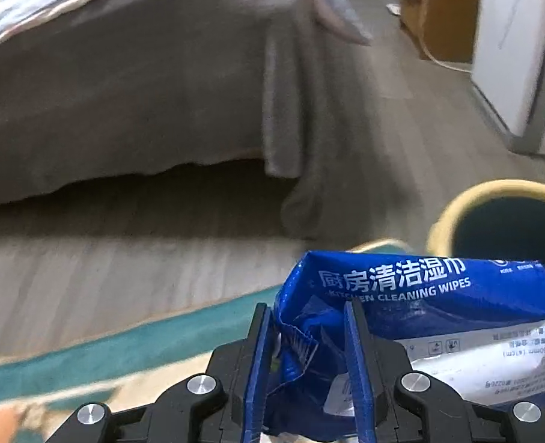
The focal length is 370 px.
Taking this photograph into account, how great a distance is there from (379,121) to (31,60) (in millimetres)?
889

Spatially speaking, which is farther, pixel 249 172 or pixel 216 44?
pixel 249 172

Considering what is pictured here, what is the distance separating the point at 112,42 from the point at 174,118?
0.18 m

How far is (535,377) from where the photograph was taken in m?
0.10

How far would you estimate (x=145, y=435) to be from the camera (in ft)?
0.22

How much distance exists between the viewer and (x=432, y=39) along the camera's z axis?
122.3 centimetres

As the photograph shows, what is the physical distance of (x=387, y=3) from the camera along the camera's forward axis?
2.04 meters

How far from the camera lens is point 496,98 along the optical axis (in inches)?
34.97

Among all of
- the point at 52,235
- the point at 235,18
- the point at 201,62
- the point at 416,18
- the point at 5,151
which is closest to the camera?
the point at 235,18

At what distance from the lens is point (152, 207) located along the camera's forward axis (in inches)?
32.83

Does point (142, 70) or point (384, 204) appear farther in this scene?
point (384, 204)

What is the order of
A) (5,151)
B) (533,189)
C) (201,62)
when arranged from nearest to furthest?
(533,189)
(201,62)
(5,151)

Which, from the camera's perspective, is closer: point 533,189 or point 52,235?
point 533,189

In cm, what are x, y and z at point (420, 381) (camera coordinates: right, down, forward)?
(3.2, 3.6, 7.1)

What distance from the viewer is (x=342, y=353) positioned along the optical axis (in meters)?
0.11

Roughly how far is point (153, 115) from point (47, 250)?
1.485 feet

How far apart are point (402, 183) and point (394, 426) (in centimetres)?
78.5

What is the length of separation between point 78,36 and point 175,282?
497 millimetres

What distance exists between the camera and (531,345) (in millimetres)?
106

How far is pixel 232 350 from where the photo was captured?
9.2cm

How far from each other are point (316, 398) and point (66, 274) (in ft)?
2.52

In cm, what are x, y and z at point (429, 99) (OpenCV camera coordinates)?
(49.5, -39.3, 105.9)

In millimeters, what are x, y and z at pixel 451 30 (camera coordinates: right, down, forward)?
(676, -747, 1175)
